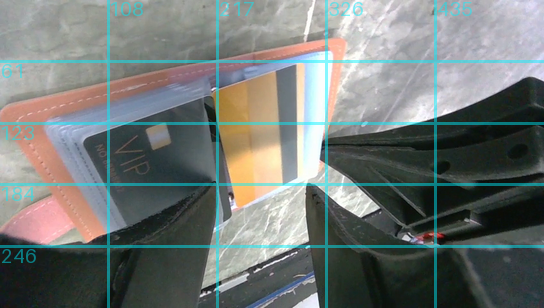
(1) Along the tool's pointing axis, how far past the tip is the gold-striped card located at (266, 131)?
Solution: 31 mm.
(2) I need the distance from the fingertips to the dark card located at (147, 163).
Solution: About 58 mm from the dark card located at (147, 163).
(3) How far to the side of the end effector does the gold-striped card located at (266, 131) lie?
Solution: Probably 3 mm right.
